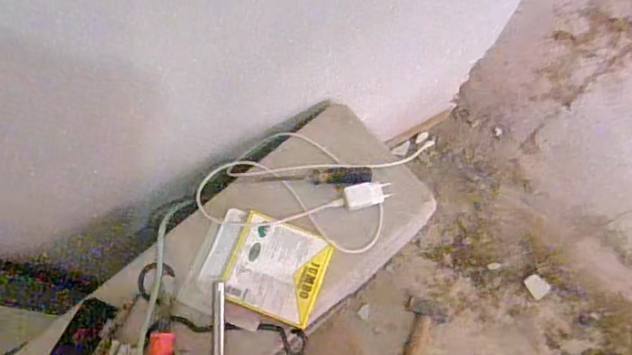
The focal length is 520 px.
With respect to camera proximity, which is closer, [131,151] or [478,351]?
[131,151]

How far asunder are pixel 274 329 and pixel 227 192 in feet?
0.713

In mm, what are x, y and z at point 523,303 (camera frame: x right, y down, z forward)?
(491, 299, 1235)

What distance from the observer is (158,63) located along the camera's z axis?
2.567 ft

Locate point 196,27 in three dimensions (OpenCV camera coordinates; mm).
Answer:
(-183, -229, 797)

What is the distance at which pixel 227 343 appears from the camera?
0.725m

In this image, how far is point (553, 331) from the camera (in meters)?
1.214

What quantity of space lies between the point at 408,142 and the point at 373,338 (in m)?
0.485

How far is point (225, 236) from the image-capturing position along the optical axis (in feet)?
2.530

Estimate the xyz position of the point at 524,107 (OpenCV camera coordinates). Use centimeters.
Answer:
(56.6, -19.0, 141.9)

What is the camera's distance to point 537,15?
57.59 inches

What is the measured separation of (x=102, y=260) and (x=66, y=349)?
151 millimetres

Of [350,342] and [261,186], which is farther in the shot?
[350,342]

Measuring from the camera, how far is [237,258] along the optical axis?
75.4 cm

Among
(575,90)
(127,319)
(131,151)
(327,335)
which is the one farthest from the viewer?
(575,90)

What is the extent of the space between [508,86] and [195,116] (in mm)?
955

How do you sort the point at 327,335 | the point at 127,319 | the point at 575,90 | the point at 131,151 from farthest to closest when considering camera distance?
1. the point at 575,90
2. the point at 327,335
3. the point at 131,151
4. the point at 127,319

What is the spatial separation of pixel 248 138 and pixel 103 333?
378 mm

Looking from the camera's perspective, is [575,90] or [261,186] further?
[575,90]

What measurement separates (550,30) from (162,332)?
1309mm

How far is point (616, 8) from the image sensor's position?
156.7 centimetres

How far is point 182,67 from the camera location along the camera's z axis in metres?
0.802

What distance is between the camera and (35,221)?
737mm
